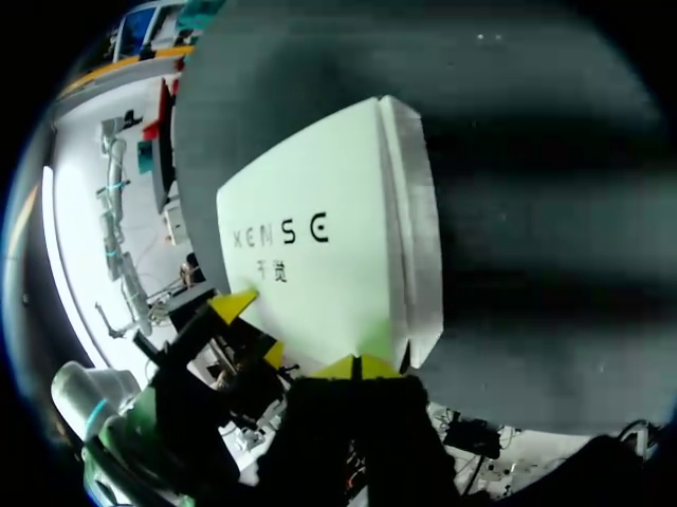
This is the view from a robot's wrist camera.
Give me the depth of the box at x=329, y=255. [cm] The depth is 10.4 cm.
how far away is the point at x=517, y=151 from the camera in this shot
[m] Roughly 0.078 m from the viewpoint.
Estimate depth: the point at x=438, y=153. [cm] Maybe 10.6 cm.
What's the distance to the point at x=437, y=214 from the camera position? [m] 0.122 m or so.
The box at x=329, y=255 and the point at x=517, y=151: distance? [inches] I'd say 4.4 in.
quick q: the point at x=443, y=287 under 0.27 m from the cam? Yes.
